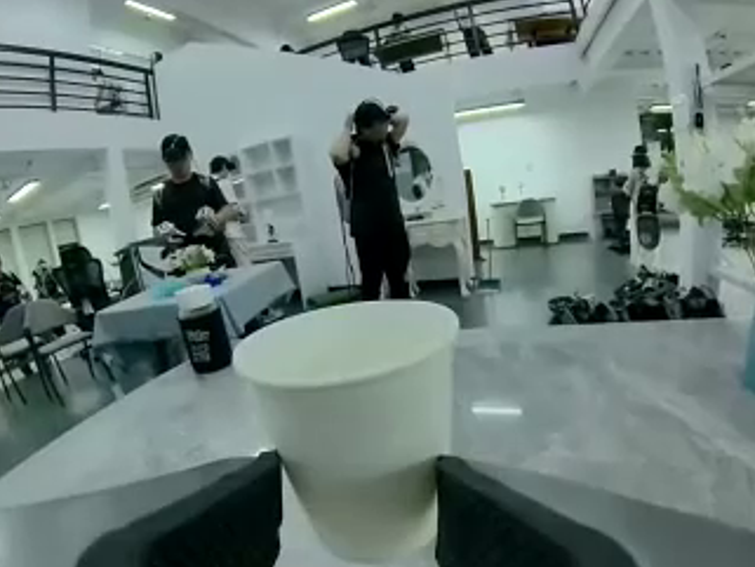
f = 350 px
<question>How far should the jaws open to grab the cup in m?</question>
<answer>around 0.052 meters</answer>
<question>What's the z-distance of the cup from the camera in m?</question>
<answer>around 0.083 meters</answer>
